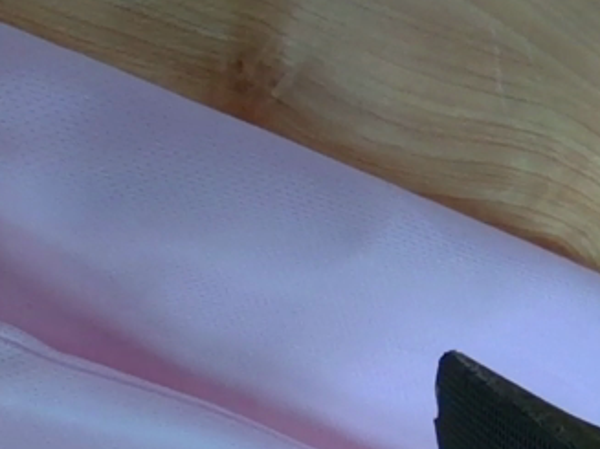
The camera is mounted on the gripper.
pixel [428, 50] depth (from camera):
169 millimetres
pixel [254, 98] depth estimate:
163 millimetres
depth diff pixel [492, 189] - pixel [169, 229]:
31 millimetres
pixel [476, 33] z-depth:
170 millimetres
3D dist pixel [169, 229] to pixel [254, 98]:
32 millimetres
